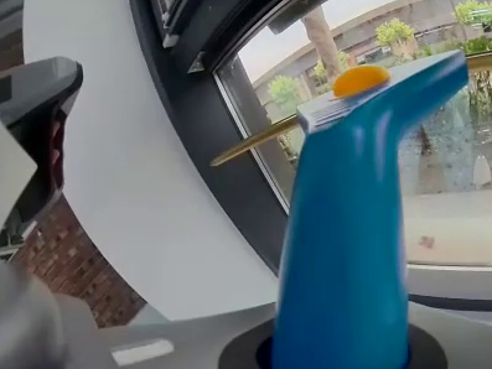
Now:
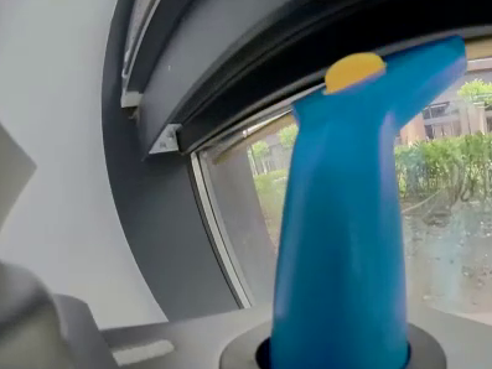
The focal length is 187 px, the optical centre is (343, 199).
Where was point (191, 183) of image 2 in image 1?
[216, 88]
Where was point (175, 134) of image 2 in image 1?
[201, 59]
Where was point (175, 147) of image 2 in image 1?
[202, 68]
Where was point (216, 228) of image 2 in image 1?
[236, 116]
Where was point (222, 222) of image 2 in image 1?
[240, 112]
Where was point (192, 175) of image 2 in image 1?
[216, 83]
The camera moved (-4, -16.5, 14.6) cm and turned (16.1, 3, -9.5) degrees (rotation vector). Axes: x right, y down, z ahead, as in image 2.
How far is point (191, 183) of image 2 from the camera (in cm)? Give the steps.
Same point in image 1: (216, 88)
Lens distortion: too large to triangulate
Depth by eye ≈ 23.0 cm
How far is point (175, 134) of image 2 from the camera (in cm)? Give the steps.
Same point in image 1: (201, 59)
Lens distortion: too large to triangulate
Depth by eye ≈ 19.7 cm
